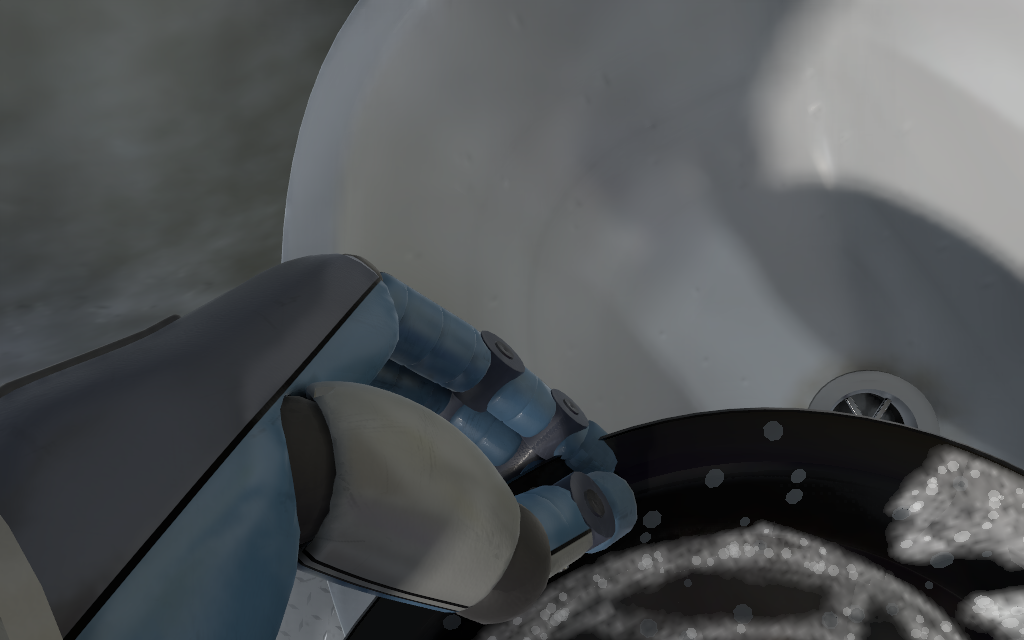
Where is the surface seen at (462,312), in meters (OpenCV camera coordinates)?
(-0.022, -0.003, 0.296)

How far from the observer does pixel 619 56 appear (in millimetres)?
291

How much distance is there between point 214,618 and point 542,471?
9.6 cm

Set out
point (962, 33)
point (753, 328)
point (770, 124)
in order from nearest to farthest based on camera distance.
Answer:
point (962, 33) < point (770, 124) < point (753, 328)

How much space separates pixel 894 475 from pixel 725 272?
0.651ft

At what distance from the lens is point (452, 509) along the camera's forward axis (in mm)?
86

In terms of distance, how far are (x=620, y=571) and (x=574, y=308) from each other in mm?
182

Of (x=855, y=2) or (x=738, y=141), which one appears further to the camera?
(x=738, y=141)

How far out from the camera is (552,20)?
0.878 ft

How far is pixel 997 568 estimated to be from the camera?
15.2 centimetres

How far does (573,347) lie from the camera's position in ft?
1.085

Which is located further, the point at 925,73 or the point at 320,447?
the point at 925,73

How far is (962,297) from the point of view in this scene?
294 mm

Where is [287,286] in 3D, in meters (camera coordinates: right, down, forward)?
(-0.033, -0.005, 0.098)

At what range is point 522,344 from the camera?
1.047 ft

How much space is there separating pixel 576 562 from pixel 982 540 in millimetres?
93

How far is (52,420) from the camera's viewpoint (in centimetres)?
6.0

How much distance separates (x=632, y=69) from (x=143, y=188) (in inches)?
9.88

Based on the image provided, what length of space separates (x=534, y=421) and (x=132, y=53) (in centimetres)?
22.9

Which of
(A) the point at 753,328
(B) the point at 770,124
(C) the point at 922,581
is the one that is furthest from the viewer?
(A) the point at 753,328

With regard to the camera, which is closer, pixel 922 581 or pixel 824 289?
pixel 922 581

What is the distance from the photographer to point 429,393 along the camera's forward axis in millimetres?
148

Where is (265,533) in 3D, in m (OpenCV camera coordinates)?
(-0.025, 0.022, 0.067)
